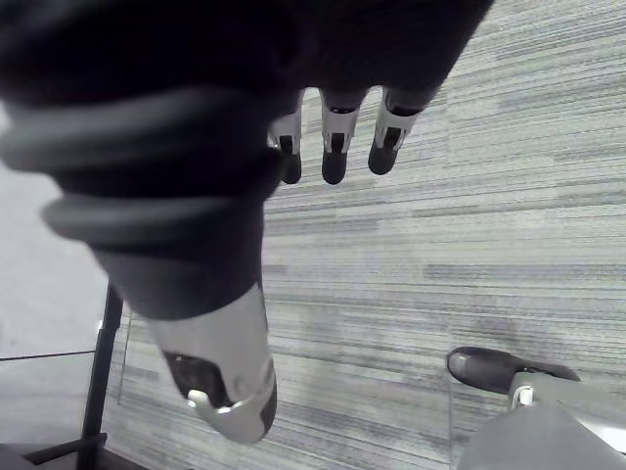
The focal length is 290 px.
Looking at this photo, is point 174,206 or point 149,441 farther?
point 149,441

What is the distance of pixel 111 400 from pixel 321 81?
1244 mm

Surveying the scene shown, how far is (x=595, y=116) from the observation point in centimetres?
51.6

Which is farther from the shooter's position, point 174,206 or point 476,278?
point 476,278

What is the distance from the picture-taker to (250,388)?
7.3cm

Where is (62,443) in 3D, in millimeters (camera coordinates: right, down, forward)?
(-707, 576, 843)

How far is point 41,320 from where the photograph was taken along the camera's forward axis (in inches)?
32.16

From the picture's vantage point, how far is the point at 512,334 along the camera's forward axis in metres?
0.516

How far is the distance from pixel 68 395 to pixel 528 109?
4.494 feet

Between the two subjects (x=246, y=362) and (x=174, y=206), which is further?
(x=246, y=362)

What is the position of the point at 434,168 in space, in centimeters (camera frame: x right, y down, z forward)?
(27.7, -16.3, 62.6)

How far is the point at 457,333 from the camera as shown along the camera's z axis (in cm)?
55.2

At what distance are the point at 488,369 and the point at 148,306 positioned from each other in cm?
60.6

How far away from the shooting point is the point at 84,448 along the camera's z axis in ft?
2.743

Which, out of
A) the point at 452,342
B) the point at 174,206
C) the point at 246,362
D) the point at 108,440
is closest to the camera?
the point at 174,206

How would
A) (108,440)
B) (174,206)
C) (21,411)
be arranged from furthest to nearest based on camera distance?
(108,440), (21,411), (174,206)

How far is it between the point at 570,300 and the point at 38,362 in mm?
1245

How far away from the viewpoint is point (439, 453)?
1.715 feet

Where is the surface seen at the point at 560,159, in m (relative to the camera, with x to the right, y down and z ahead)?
(0.465, -0.157, 0.529)

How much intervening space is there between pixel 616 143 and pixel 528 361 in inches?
15.97

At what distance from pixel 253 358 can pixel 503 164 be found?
66.6 centimetres

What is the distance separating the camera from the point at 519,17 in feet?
1.976

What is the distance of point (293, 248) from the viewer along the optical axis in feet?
2.492
